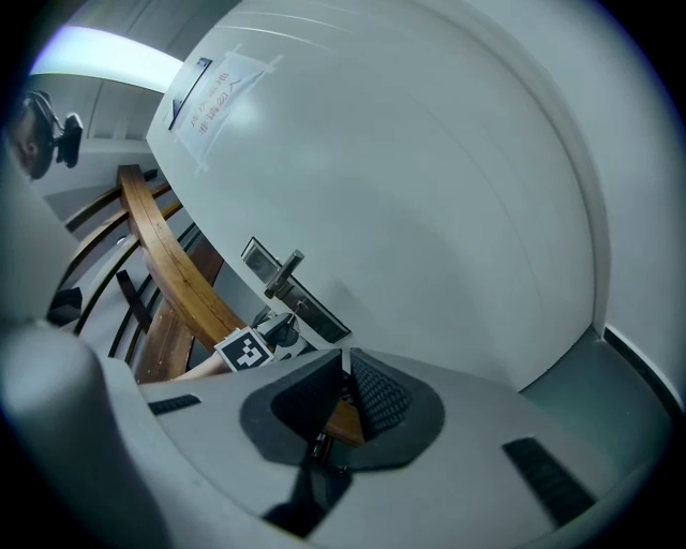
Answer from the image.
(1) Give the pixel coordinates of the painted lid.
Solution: Painted lid not visible.
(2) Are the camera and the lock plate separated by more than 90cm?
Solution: Nope.
